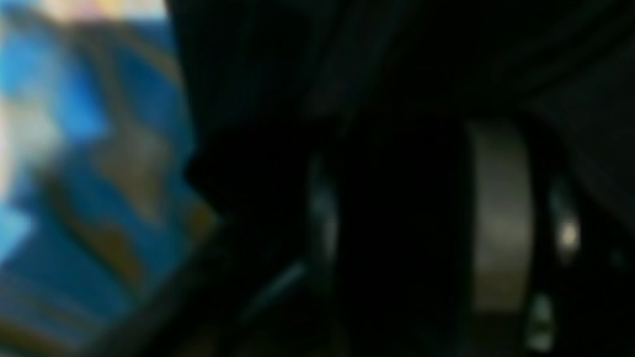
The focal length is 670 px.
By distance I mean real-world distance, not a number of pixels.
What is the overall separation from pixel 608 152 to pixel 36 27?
0.110 meters

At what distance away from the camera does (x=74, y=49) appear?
11.5 centimetres

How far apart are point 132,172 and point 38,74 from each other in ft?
0.068

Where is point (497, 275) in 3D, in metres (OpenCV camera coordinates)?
(0.024, 0.013, 0.085)

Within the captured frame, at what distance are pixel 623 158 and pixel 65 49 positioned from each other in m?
0.110

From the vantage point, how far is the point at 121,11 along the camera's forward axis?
11.5cm

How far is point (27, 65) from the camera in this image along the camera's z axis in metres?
0.114

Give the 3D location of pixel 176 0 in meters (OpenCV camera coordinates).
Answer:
(-0.022, -0.028, 0.113)

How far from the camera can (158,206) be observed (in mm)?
123

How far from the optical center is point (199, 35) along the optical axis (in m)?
0.113

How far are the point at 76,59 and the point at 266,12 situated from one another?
0.031 metres

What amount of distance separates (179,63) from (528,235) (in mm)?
64

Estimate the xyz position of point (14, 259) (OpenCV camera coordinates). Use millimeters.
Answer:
(-49, 14, 121)

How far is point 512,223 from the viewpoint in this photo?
0.085 m

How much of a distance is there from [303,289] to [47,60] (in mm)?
58

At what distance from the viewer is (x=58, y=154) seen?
0.388 ft

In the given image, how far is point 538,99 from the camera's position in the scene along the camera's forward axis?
13.2 cm

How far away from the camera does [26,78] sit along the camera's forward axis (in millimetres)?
115
